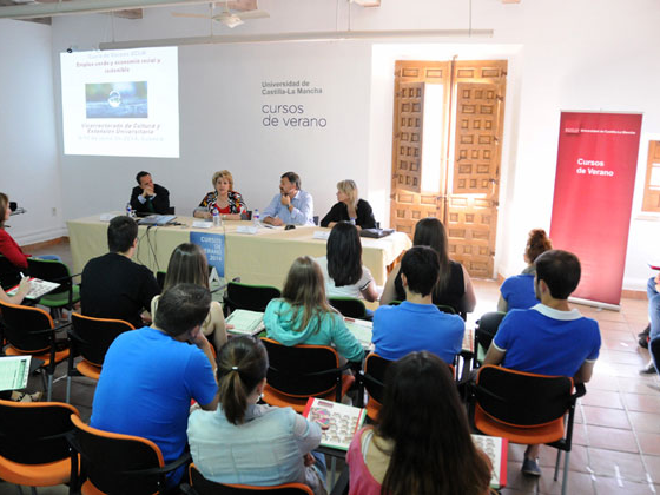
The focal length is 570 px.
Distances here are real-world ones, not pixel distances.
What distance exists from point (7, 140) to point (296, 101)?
403 cm

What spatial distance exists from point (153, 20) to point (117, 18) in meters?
0.57

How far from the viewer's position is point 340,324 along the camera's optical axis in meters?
2.71

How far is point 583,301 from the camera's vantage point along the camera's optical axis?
19.2 feet

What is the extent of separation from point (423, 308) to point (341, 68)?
4.93 m

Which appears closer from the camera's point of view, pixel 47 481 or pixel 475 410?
pixel 47 481

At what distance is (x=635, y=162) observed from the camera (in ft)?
17.6

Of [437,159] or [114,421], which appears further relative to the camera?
[437,159]

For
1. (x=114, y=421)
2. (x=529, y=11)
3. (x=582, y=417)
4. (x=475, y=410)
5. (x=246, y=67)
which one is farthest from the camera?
(x=246, y=67)

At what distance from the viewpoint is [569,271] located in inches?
99.1

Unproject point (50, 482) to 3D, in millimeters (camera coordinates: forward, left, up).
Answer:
(2166, 1063, -893)

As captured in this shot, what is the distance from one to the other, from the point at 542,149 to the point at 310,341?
4.57 m

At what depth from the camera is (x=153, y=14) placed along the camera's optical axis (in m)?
7.51

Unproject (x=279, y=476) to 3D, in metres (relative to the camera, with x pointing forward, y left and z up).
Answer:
(1.75, 0.15, -0.71)

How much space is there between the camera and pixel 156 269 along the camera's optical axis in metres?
5.81

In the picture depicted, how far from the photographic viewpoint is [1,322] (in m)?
3.29

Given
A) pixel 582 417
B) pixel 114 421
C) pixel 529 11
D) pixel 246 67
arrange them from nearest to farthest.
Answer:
pixel 114 421 < pixel 582 417 < pixel 529 11 < pixel 246 67

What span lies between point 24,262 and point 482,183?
16.2ft

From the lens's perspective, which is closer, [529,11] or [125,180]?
[529,11]

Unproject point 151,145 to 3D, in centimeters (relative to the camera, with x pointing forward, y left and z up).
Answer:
(767, 241, 138)

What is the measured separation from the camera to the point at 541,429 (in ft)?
8.48

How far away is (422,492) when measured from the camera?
4.60 feet

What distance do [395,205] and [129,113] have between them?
3742 mm
